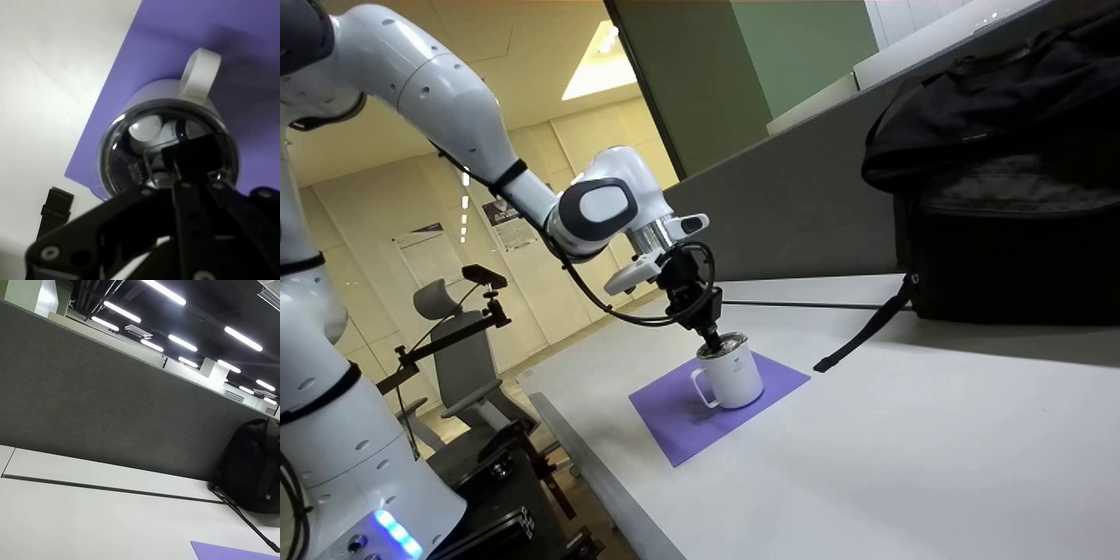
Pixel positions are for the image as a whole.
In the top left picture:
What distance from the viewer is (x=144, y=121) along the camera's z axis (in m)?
0.173

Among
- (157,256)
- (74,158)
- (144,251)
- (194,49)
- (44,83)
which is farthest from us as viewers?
(74,158)

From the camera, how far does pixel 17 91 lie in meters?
0.271

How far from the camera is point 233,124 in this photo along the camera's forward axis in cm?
25.9

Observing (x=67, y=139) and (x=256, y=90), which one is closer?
(x=256, y=90)

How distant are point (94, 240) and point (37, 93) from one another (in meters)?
0.211

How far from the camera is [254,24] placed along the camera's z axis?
0.755 feet

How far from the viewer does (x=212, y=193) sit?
4.82 inches

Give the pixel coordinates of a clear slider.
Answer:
[156, 155]

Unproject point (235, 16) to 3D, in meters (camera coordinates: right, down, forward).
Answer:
(0.076, -0.099, 0.229)

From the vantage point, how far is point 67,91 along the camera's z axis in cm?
26.6

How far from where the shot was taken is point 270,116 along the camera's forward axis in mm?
253

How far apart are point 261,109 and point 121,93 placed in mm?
125

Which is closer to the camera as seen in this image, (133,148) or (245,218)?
(245,218)

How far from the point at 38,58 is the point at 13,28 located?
0.106ft

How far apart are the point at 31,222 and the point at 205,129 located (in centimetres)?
24.4

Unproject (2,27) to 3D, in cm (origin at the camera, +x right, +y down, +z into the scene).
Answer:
(-12.2, -10.0, 25.2)

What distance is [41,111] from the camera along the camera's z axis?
276mm
